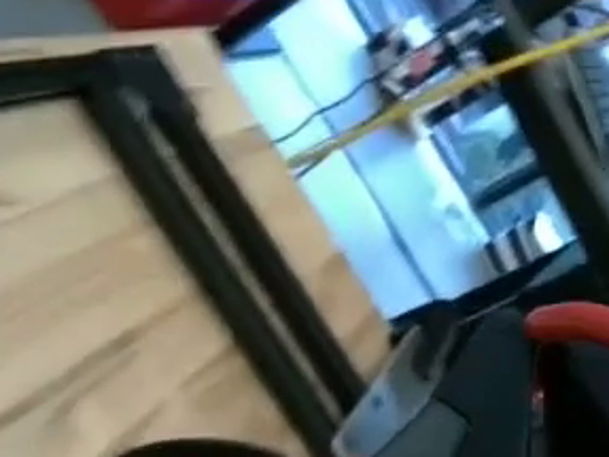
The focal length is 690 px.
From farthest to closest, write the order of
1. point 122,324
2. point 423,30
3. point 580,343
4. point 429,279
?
point 423,30
point 429,279
point 122,324
point 580,343

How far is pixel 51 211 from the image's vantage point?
42.1cm

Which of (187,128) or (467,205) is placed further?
(467,205)

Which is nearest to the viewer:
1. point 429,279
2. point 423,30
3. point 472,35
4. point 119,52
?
point 119,52

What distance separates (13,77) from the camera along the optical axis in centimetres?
42.6

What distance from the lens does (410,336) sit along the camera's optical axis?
60.5 cm

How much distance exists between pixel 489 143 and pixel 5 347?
2974 mm

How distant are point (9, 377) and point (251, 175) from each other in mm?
262

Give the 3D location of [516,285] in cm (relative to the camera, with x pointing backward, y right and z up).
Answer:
(-96.4, 30.8, -8.4)

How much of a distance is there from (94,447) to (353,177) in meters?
2.145

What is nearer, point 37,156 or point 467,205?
point 37,156

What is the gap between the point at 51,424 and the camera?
363mm

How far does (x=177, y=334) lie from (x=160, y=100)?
16.2 cm

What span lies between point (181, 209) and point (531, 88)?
0.475 metres

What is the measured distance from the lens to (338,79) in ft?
9.140

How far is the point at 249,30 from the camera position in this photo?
81.42 inches

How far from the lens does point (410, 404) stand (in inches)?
21.78

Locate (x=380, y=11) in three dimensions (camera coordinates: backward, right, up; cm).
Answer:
(-321.0, 36.4, 101.8)

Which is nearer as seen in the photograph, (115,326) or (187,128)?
(115,326)

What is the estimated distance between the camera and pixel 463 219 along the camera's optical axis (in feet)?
10.045

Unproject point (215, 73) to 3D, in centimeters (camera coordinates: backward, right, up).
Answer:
(-60.8, -7.1, 13.1)

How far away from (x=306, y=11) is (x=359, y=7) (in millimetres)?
502

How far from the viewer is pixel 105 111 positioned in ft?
1.544
